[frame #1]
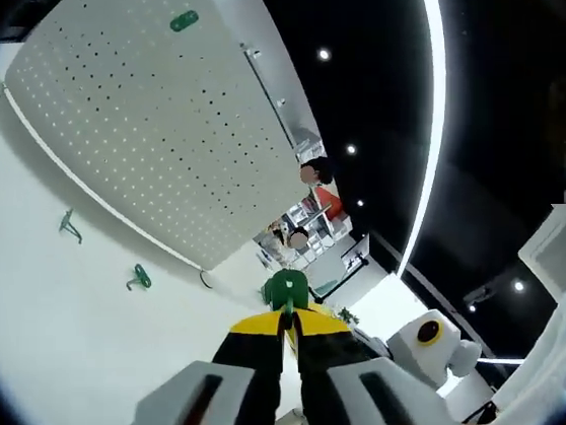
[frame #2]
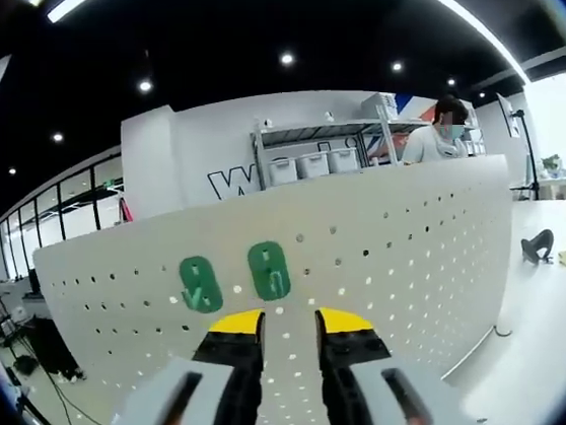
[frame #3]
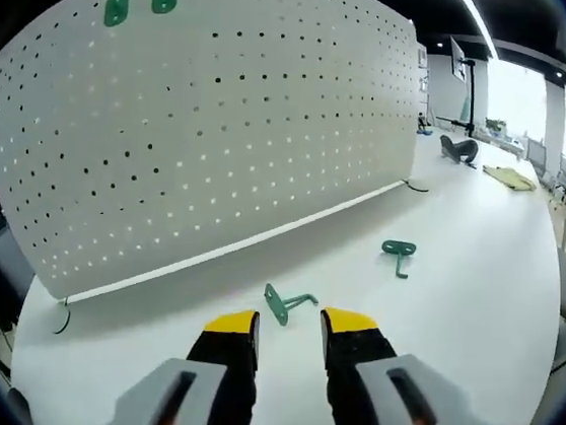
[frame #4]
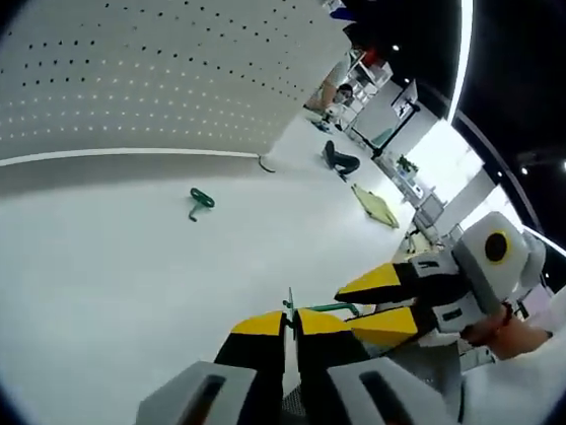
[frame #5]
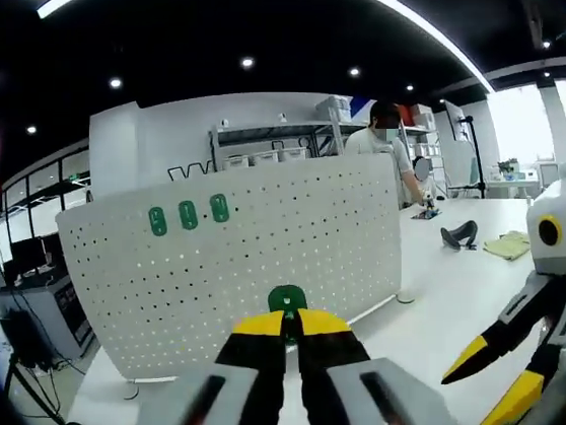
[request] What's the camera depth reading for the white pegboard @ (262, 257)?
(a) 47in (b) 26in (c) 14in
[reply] (c)
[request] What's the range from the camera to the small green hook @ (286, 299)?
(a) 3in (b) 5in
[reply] (b)
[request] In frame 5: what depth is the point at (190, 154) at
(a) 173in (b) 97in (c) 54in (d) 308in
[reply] (b)
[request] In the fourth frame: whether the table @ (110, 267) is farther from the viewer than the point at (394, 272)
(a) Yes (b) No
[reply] (a)
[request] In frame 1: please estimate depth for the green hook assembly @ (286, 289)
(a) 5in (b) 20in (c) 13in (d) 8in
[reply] (a)
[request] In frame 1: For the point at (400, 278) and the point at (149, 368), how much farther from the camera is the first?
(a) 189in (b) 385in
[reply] (a)
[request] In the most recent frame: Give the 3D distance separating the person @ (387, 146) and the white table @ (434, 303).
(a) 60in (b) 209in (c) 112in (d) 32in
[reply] (a)
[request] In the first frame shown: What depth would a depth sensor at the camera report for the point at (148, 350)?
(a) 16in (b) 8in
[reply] (b)
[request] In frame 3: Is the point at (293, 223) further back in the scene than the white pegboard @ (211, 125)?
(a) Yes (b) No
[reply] (a)
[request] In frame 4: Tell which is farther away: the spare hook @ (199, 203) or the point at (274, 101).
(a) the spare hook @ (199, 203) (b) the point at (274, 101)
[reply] (b)
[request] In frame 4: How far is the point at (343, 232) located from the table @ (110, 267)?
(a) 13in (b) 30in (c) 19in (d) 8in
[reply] (c)
